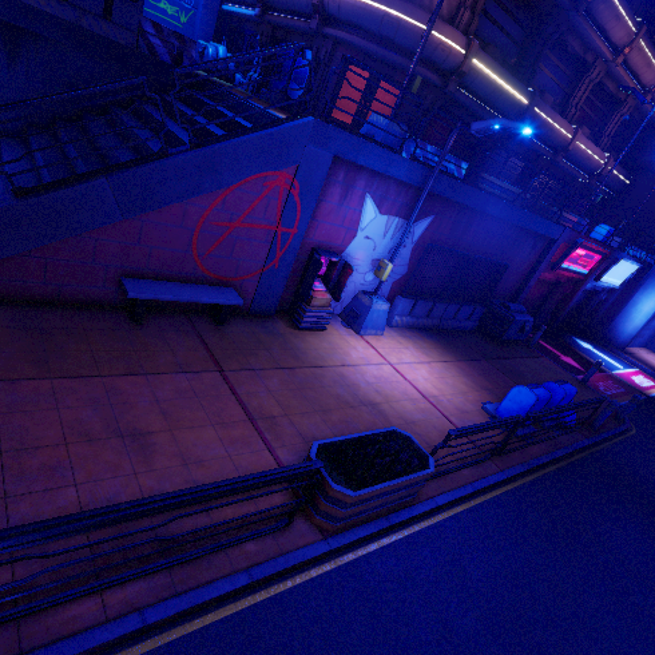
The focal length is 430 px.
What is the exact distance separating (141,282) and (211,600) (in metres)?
6.09

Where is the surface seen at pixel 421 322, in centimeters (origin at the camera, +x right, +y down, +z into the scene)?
(322, -12, 1486)

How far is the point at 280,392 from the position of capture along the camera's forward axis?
840cm

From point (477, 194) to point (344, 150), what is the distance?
5.38m

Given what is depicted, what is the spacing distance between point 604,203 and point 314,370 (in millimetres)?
30378

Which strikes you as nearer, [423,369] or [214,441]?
[214,441]

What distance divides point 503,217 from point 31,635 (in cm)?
1532

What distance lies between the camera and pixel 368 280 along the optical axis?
42.9 ft

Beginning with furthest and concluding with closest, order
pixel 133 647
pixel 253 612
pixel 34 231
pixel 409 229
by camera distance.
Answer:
pixel 409 229 → pixel 34 231 → pixel 253 612 → pixel 133 647

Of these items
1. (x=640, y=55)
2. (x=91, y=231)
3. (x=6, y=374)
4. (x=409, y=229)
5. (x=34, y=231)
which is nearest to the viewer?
(x=6, y=374)

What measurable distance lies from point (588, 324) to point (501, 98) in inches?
568

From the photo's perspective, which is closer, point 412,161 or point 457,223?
point 412,161

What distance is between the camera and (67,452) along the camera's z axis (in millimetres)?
5370

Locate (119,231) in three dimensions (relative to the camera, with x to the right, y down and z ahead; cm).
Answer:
(-391, -177, 806)

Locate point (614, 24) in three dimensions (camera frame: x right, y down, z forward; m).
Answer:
(12.74, -13.41, 20.47)

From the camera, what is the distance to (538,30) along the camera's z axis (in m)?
19.5

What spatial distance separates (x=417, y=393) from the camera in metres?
10.7

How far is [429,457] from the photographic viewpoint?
22.8 ft

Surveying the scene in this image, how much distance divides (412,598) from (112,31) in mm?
14542

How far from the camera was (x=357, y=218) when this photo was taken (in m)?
11.5

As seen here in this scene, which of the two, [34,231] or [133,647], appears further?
[34,231]

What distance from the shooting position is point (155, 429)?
6293 millimetres

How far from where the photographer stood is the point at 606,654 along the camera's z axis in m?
6.16
